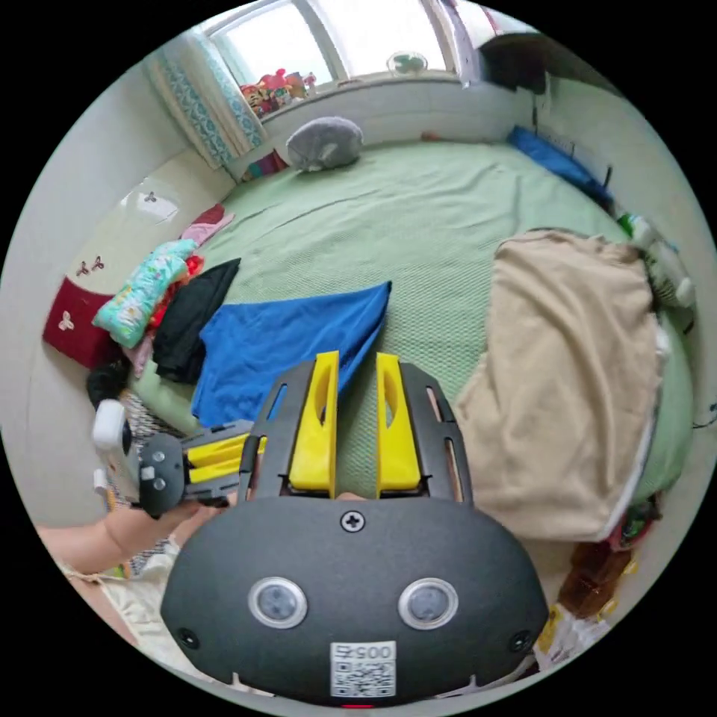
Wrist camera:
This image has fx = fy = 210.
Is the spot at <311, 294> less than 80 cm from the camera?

Yes.

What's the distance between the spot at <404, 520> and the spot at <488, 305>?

roughly 31.8 cm

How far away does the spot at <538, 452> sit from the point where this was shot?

It's about 11.6 cm away.

